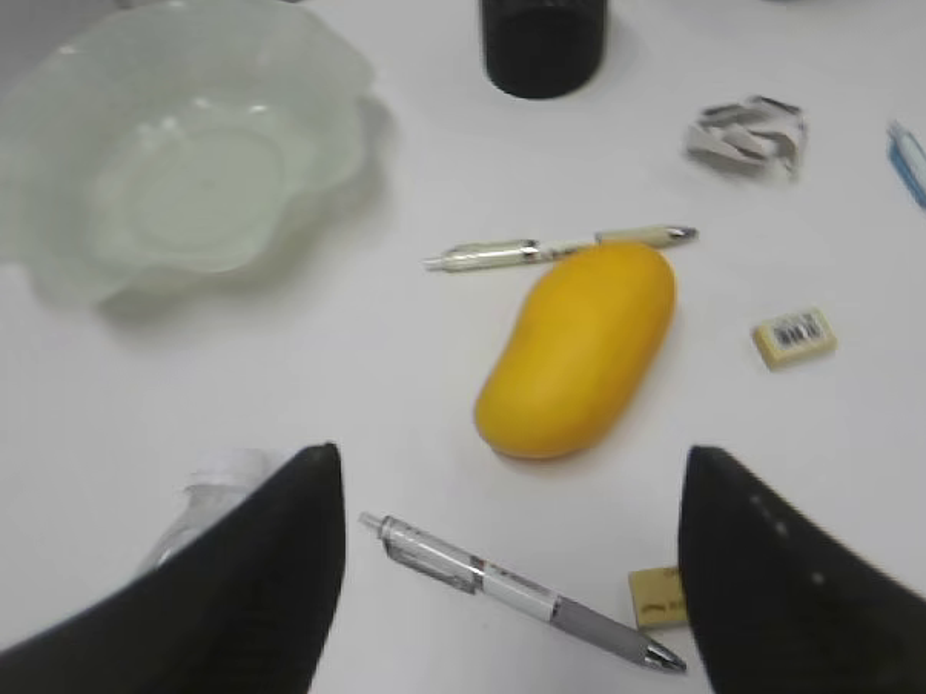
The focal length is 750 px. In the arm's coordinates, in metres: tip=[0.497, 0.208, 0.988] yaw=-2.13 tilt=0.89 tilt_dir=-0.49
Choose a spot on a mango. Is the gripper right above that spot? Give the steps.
Mango: at (579, 349)
Going straight down, the gripper lands at: (543, 648)
Error right in the picture ≈ 0.020 m
Error up in the picture ≈ 0.112 m
Picture right, in the arm's axes = (cos(yaw), sin(yaw)) = (cos(-2.13), sin(-2.13)) = (-0.531, -0.848)
Picture up, in the arm's axes = (-sin(yaw), cos(yaw)) = (0.848, -0.531)
Move = error right × picture right + error up × picture up = 0.020 × (-0.531, -0.848) + 0.112 × (0.848, -0.531) = (0.084, -0.076) m
Goal = tip + move = (0.497, 0.208) + (0.084, -0.076) = (0.581, 0.132) m
Length of the move = √(0.084² + (-0.076)²) = 0.113 m
Lined up (within 0.02 m)? 0.113 ≥ 0.02, so no
